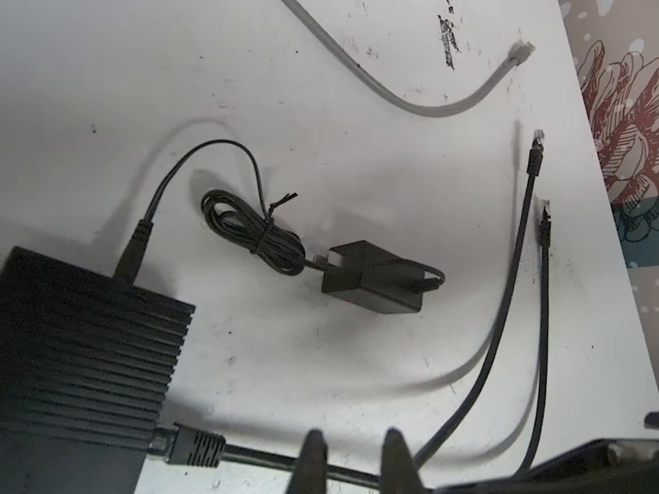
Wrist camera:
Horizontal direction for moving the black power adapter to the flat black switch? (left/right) left
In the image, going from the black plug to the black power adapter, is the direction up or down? up
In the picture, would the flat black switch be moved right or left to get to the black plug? right
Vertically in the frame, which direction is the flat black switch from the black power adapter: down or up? down
